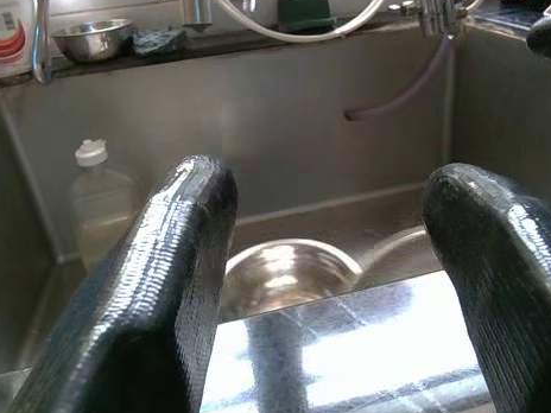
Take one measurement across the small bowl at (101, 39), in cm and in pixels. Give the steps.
True span ~ 7.5 cm
Opposite edges: (59, 48), (132, 34)
Span in pixels = sqrt((132 - 59)**2 + (48 - 34)**2) = 74 px
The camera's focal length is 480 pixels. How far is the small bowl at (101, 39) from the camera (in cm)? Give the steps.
Distance from the camera = focal length * true span / span in pixels = 480 * 7.5 / 74 = 48.6 cm
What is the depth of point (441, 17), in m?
0.446
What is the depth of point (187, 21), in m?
0.340
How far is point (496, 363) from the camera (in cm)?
7.2
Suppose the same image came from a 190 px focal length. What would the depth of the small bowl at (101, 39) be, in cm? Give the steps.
Distance from the camera = focal length * true span / span in pixels = 190 * 7.5 / 74 = 19.3 cm
